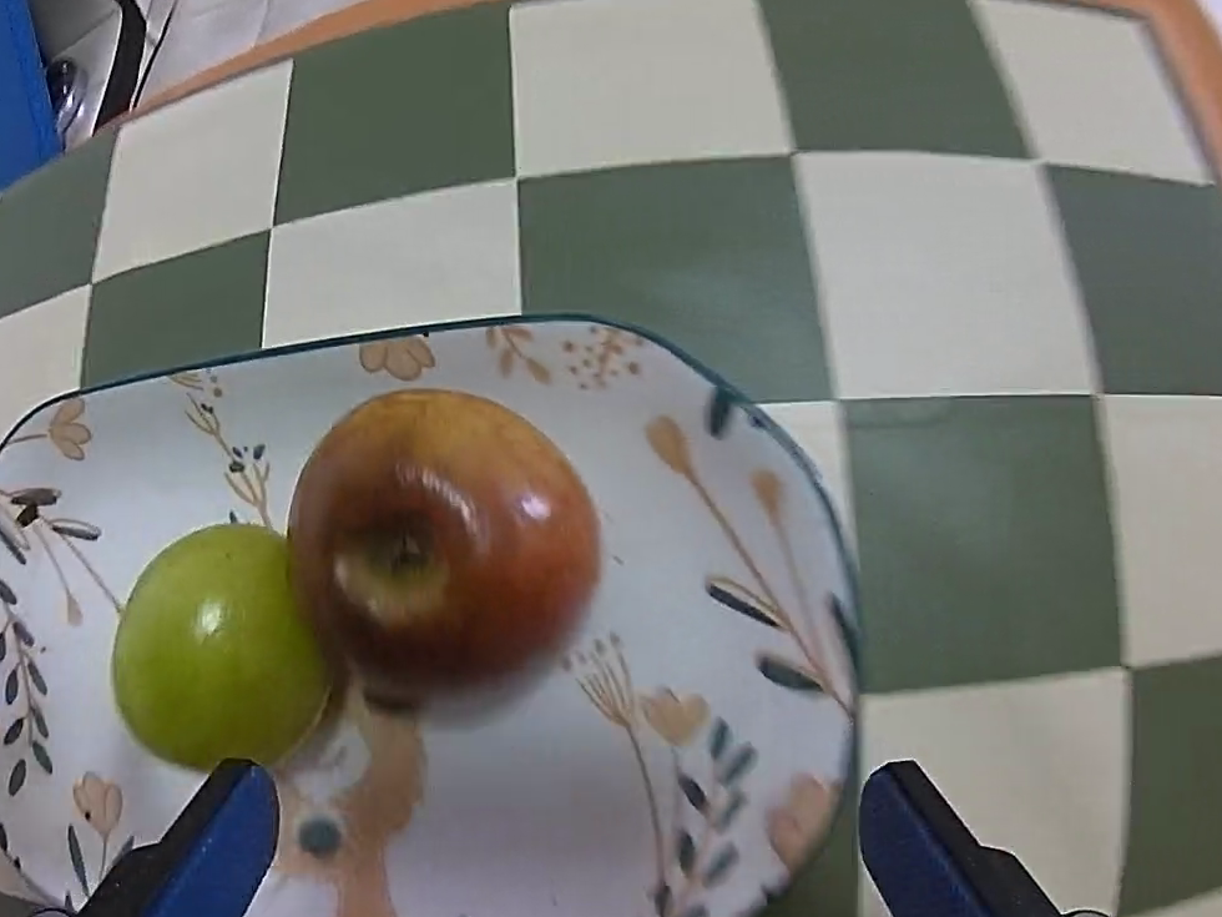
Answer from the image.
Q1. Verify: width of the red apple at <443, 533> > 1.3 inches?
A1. yep

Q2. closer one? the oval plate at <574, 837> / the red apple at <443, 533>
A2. red apple

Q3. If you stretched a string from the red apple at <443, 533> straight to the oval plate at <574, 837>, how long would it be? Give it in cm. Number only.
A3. 9.0

